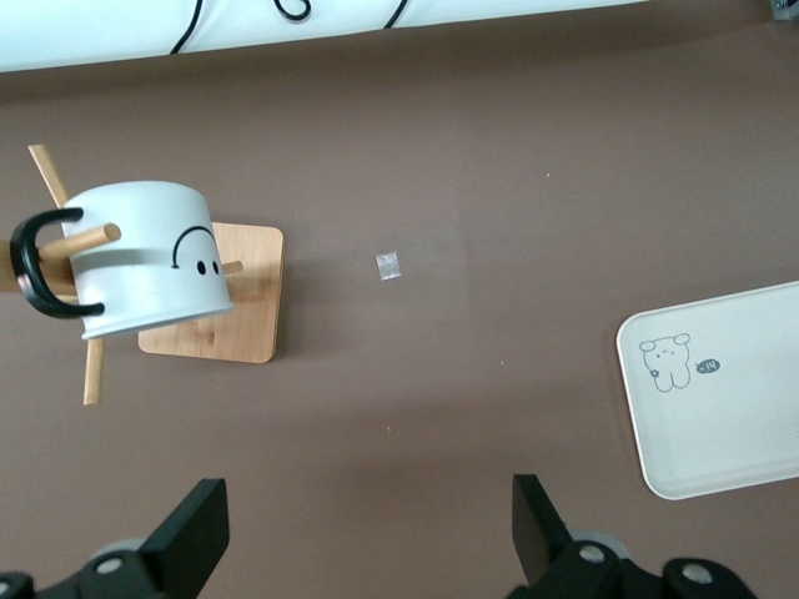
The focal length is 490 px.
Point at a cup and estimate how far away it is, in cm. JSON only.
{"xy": [156, 277], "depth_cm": 29.2}
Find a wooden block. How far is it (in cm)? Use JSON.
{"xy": [240, 336], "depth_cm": 57.1}
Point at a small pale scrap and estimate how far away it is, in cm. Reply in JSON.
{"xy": [387, 261], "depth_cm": 57.4}
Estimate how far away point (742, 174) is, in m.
0.565
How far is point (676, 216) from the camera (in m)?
0.567
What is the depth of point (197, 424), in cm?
57.6
